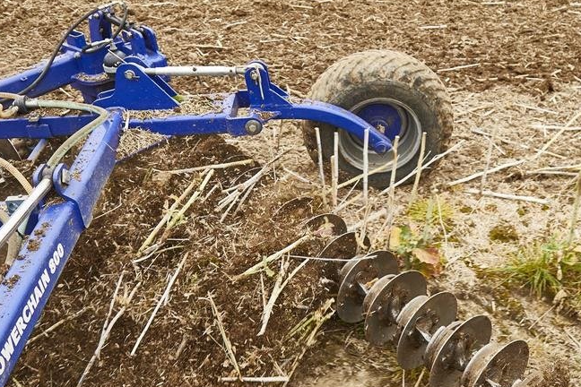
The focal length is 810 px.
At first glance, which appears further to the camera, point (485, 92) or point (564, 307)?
point (485, 92)

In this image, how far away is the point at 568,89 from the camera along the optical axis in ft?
19.5

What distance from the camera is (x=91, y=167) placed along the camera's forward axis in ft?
11.7

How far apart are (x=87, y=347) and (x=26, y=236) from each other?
798 millimetres

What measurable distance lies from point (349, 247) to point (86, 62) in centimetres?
206

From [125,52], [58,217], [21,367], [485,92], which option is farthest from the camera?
[485,92]

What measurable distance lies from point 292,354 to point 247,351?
0.23m

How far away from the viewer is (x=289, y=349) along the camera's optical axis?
376cm

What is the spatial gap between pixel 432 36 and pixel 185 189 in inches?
122

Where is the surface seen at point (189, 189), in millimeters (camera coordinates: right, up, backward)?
(-572, 22, -4604)

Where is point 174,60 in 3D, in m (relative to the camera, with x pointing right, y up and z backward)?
(-0.97, 1.11, -6.82)

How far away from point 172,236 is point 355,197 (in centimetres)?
113

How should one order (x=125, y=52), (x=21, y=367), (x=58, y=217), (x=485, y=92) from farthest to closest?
(x=485, y=92) > (x=125, y=52) > (x=21, y=367) > (x=58, y=217)

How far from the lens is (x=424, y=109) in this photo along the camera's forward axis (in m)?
4.69

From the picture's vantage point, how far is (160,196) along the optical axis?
15.0ft

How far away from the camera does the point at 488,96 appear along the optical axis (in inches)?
234

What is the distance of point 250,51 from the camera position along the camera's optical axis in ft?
22.4

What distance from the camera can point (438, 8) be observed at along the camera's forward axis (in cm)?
733

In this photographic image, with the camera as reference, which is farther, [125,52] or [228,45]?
[228,45]

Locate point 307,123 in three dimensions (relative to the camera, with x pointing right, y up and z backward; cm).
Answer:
(10, 42, -480)

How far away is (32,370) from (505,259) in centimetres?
247

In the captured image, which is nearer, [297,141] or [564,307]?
[564,307]

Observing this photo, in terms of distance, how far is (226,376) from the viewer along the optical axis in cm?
354
